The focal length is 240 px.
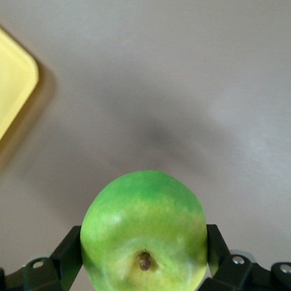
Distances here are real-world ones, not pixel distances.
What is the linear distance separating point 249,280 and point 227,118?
0.260 metres

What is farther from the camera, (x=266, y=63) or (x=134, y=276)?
(x=266, y=63)

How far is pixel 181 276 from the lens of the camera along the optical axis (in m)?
0.126

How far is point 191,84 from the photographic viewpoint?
337mm

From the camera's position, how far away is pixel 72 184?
0.407 m

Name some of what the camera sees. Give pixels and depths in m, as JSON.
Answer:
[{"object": "apple", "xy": [145, 230], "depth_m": 0.124}]

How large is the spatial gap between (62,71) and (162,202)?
1.120 feet

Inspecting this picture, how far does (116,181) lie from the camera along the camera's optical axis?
15.3 cm

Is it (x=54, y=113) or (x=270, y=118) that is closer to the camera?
(x=270, y=118)

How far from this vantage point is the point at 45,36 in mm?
401

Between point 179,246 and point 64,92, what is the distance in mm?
345

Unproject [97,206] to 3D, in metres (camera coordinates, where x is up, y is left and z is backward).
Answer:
(-0.036, 0.028, -0.138)

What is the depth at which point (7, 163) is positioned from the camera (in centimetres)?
44.4

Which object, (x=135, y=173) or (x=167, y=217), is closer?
(x=167, y=217)

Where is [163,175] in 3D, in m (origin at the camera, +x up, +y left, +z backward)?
(-0.020, -0.012, -0.158)

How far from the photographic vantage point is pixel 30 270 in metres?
0.106

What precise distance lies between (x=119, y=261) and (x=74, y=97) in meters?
0.319

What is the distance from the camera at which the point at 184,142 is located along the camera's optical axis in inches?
13.63
